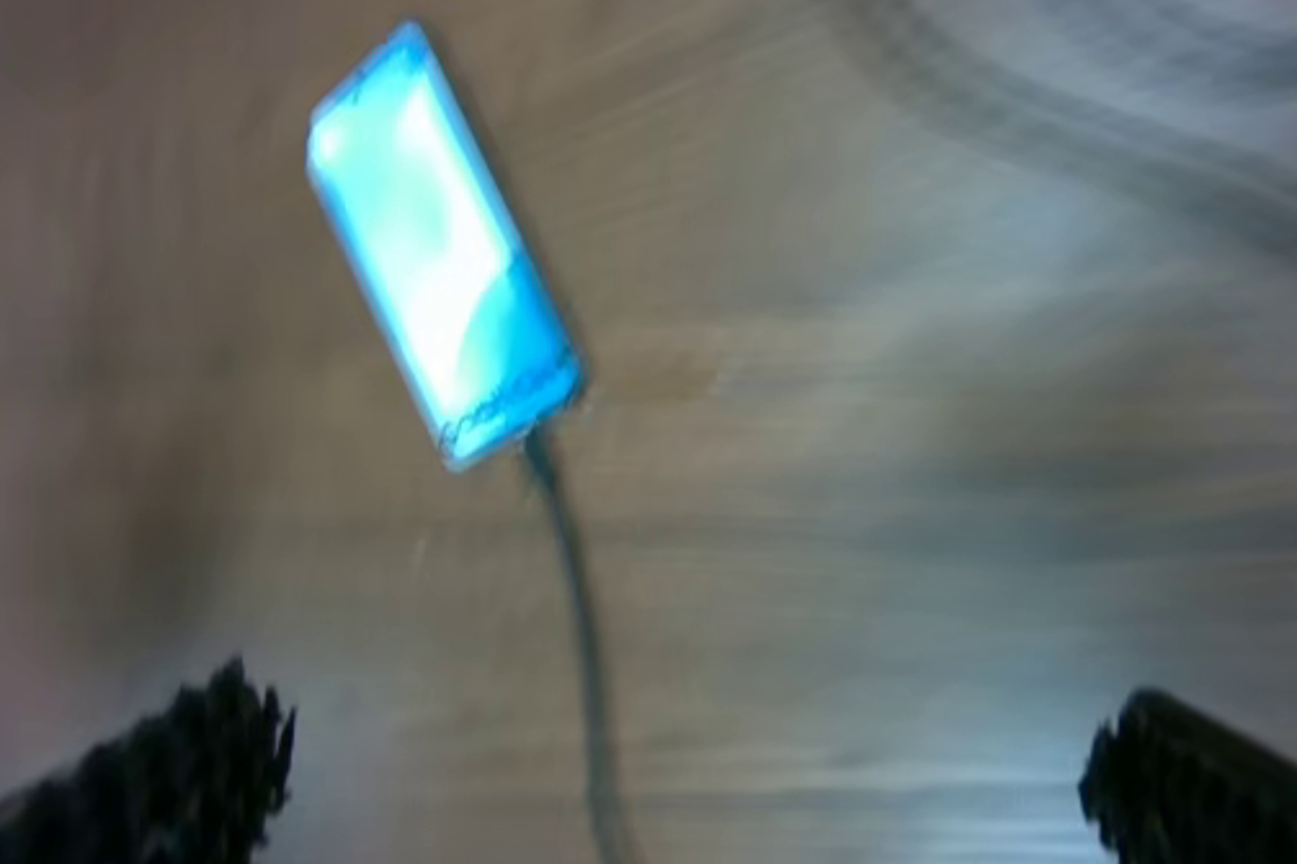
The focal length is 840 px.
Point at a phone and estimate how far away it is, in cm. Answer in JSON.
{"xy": [411, 194], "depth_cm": 33.8}
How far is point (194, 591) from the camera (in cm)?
45.3
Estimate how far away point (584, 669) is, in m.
0.353
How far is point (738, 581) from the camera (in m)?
0.317
